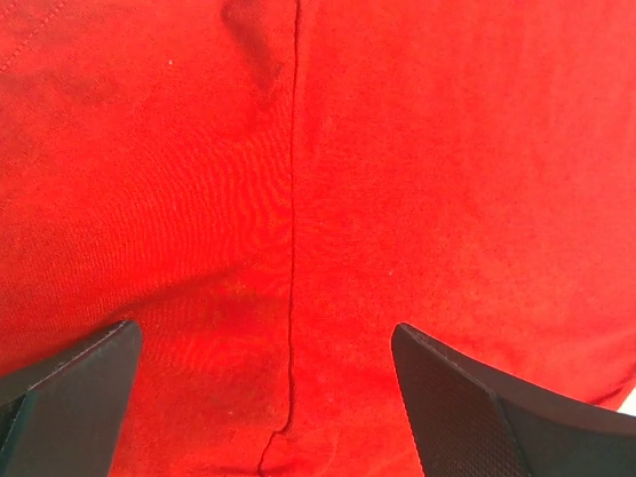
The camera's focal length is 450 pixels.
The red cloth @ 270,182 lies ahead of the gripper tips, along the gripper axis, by 0.046 meters.
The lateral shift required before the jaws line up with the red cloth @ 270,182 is 0.003 meters right.
